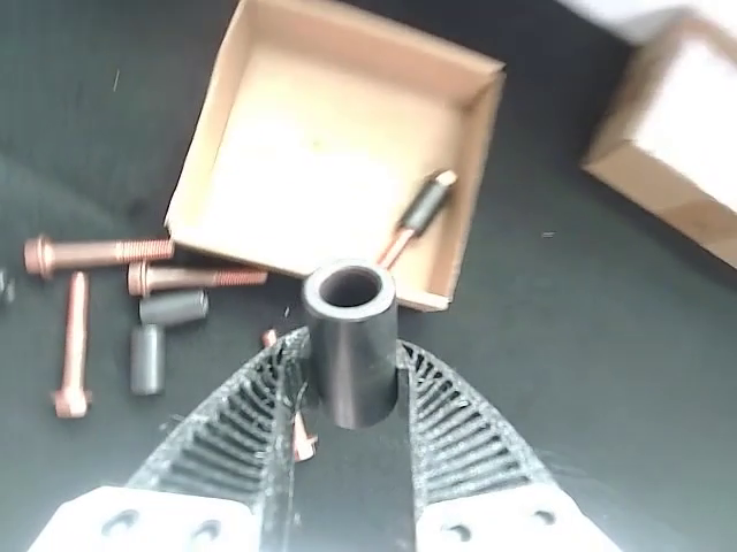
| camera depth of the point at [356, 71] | 343 mm |
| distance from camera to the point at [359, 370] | 113 mm |
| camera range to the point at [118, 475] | 292 mm |
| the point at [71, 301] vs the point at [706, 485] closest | the point at [71, 301] |
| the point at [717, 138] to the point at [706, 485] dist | 233 mm |
